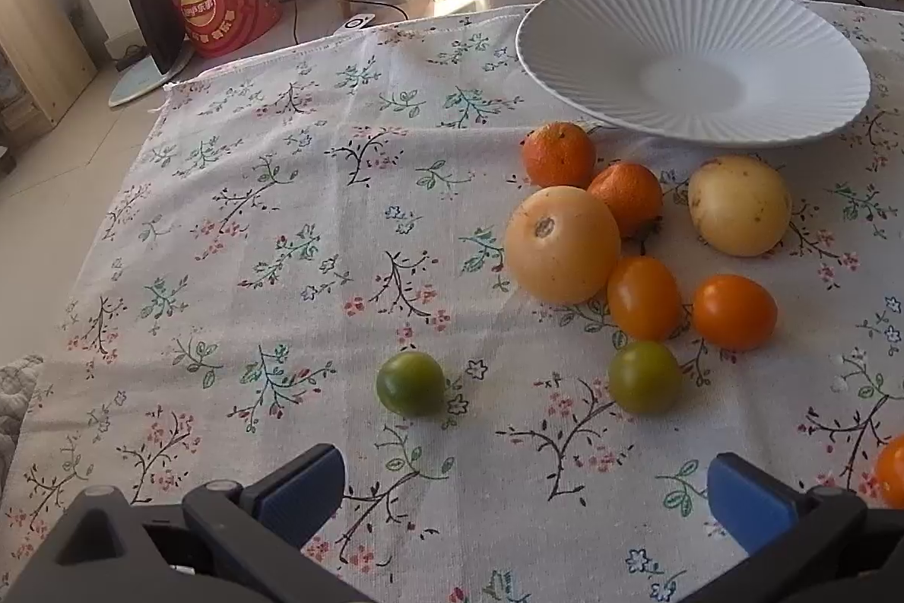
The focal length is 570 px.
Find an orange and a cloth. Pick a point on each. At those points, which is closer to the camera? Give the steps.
Orange: pixel (558, 154), depth ≈ 27.4 cm
Cloth: pixel (309, 216), depth ≈ 30.4 cm
Compare the depths: 27.4 < 30.4
Closer: orange
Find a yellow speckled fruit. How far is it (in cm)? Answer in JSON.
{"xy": [740, 202], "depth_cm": 23.0}
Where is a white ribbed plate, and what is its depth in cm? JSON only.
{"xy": [680, 55], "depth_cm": 33.6}
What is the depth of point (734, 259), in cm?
25.1
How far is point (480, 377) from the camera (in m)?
0.239
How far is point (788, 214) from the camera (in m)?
0.235
